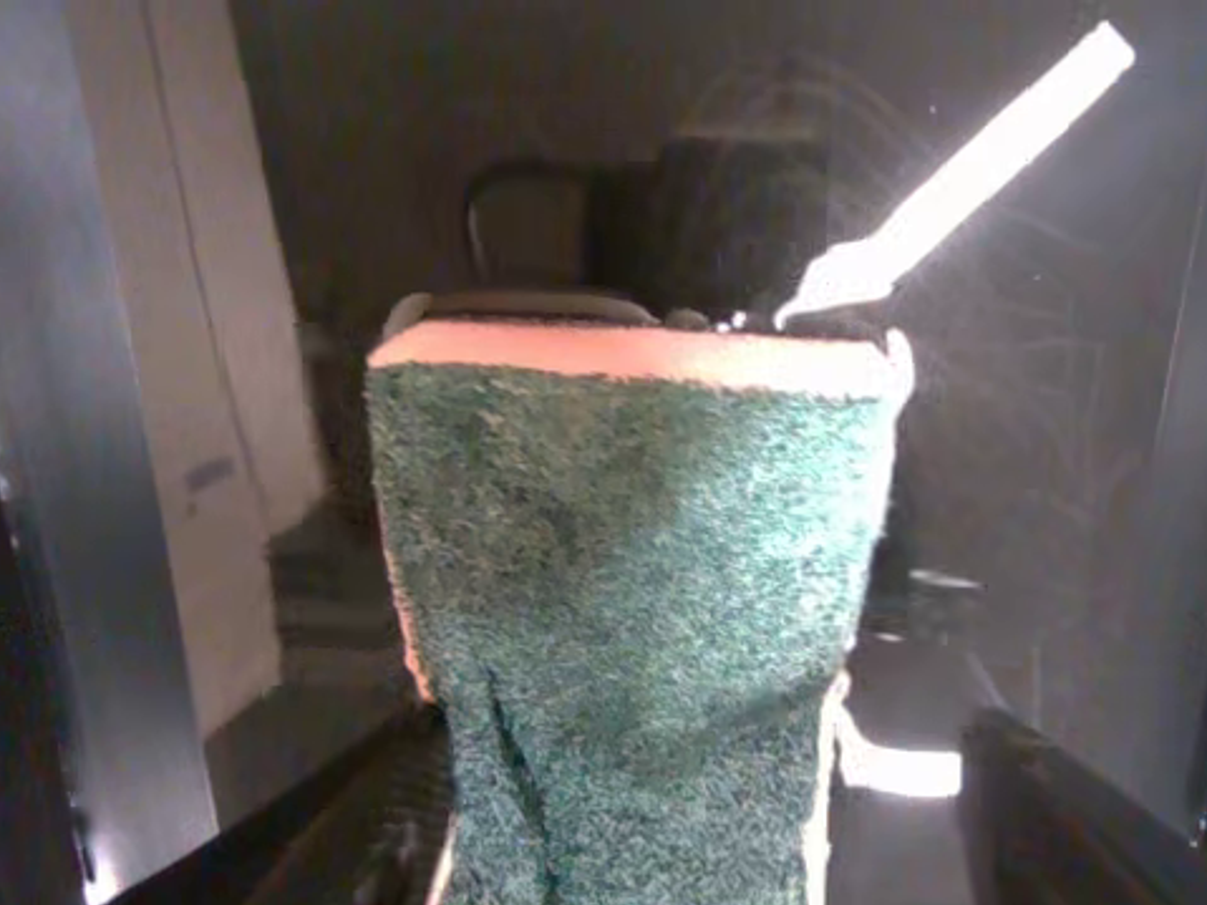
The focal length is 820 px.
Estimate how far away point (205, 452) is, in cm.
11.2
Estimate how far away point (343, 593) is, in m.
0.118
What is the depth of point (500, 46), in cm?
9.6
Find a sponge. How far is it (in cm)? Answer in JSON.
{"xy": [636, 470], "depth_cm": 7.8}
